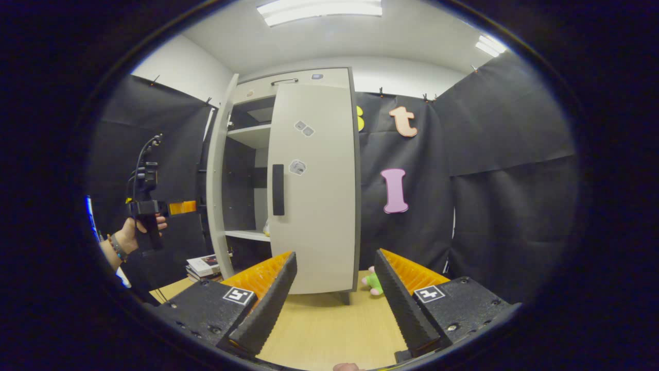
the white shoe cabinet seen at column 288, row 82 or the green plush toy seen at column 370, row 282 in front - The white shoe cabinet.
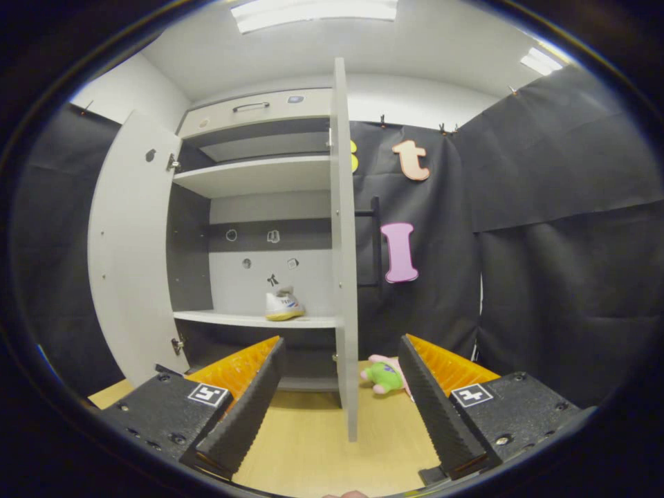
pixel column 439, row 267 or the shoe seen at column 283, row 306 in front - The shoe seen at column 283, row 306.
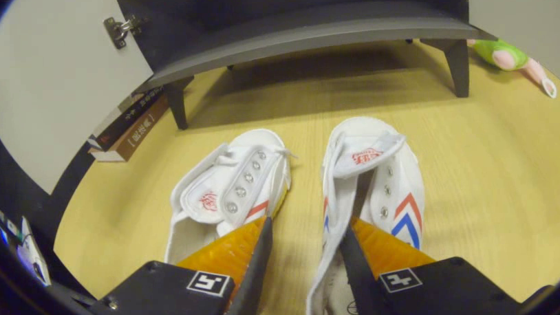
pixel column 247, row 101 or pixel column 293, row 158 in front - Pixel column 293, row 158.
